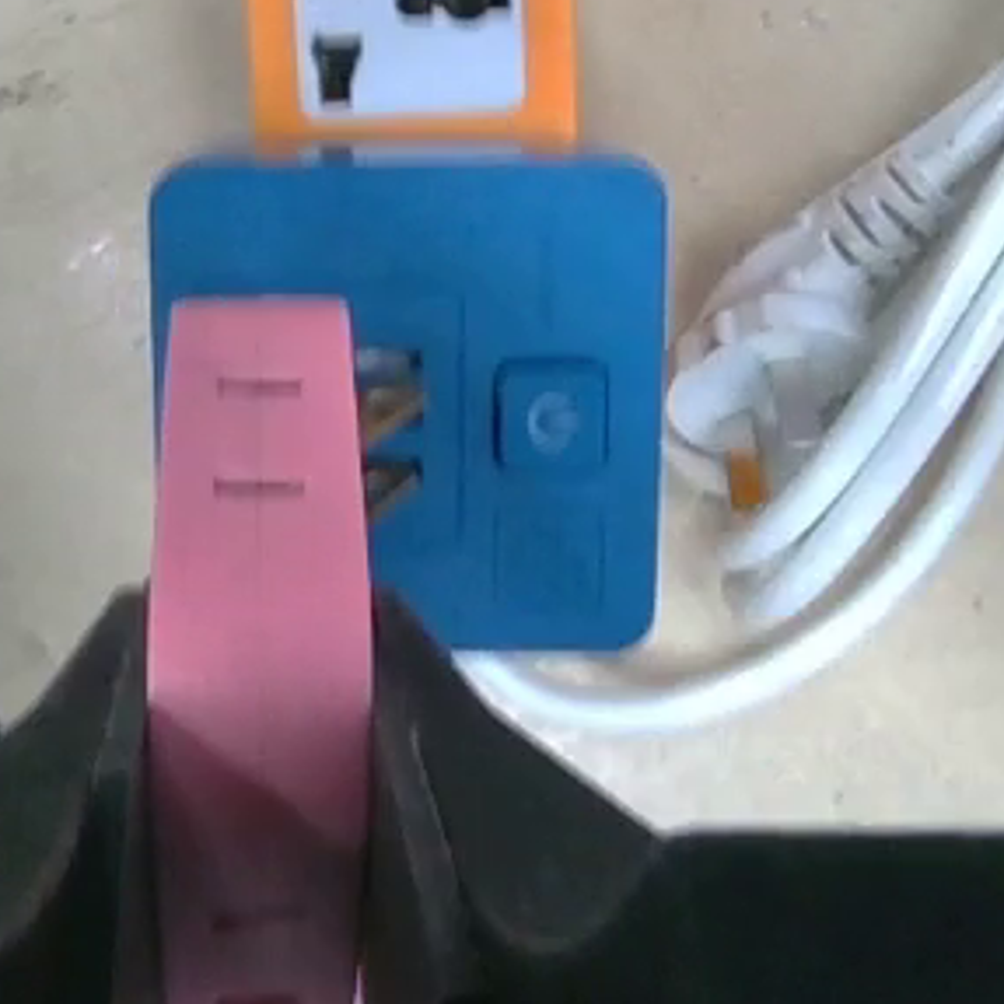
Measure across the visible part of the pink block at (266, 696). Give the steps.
True size ~ 1.6 cm
Edges: (148, 696), (369, 696)
Size in pixels = 369 - 148 = 221 px
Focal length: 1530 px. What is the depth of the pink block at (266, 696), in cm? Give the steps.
Depth = focal length * true size / size in pixels = 1530 * 1.6 / 221 = 11.1 cm
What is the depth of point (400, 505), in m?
0.17
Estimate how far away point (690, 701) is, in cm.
28.4
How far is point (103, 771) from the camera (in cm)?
9.3
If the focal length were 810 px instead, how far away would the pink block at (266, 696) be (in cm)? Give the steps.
Depth = focal length * true size / size in pixels = 810 * 1.6 / 221 = 5.9 cm
